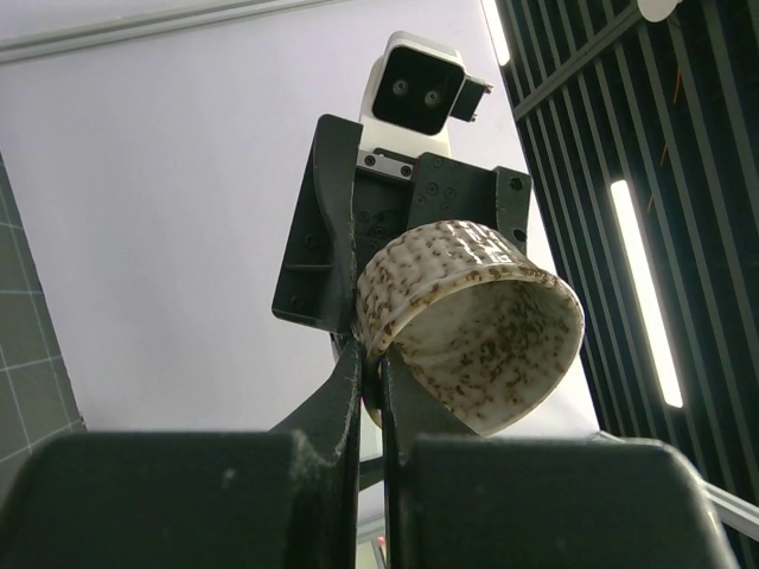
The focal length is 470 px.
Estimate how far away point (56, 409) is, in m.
0.702
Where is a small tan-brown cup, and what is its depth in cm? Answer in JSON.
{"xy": [486, 326], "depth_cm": 18.1}
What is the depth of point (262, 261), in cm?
88.2
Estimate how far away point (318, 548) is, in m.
0.048
